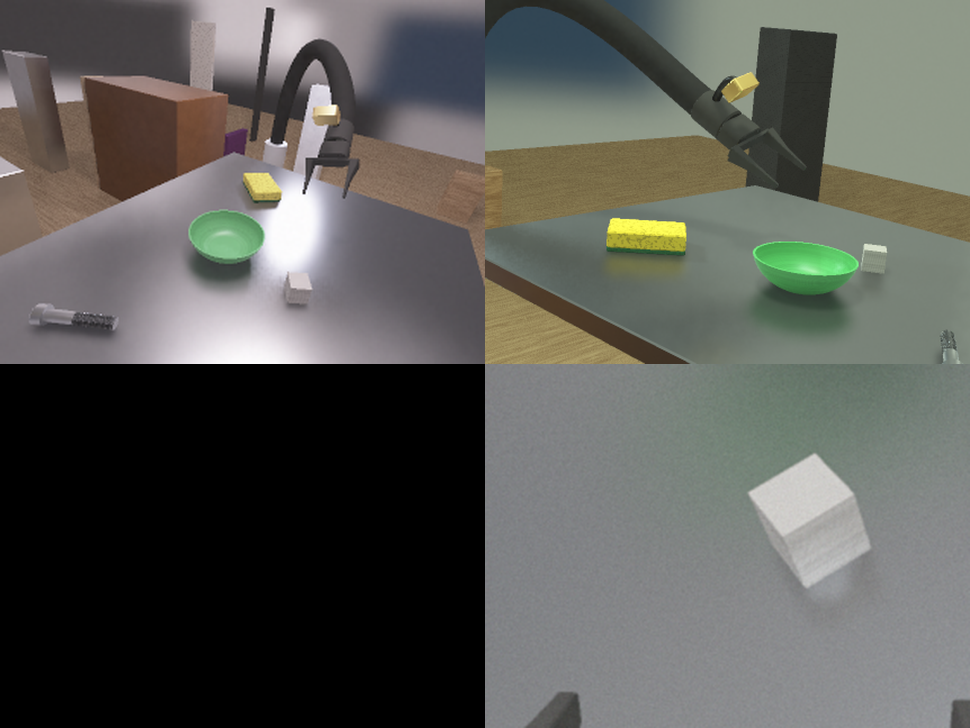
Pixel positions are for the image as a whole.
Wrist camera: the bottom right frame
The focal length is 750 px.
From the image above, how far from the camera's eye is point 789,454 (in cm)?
37.0

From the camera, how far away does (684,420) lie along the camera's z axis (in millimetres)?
420

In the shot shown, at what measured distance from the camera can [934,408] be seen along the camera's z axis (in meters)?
0.356

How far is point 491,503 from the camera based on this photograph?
1.410 ft

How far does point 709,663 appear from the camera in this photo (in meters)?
0.301

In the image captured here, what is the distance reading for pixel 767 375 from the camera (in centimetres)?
42.2

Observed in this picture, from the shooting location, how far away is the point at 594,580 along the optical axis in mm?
358

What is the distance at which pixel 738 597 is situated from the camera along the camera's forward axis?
0.320m
